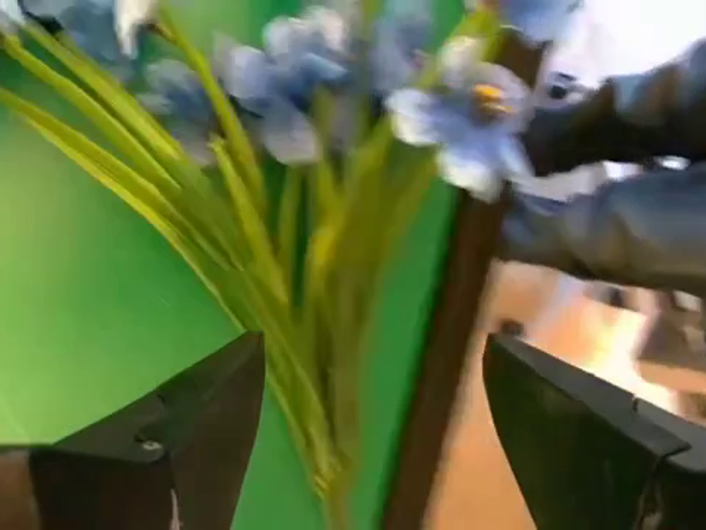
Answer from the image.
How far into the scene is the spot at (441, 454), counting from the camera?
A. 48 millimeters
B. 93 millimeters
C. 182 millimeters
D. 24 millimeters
C
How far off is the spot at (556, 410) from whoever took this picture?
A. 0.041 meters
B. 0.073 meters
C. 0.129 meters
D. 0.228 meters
B
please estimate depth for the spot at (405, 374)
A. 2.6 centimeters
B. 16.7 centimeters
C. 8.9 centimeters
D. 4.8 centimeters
B
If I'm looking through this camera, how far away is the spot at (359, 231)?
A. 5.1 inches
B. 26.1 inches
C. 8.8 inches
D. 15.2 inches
A
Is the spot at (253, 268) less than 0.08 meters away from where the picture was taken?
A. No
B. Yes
A
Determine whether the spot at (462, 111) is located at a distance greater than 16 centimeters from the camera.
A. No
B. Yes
A
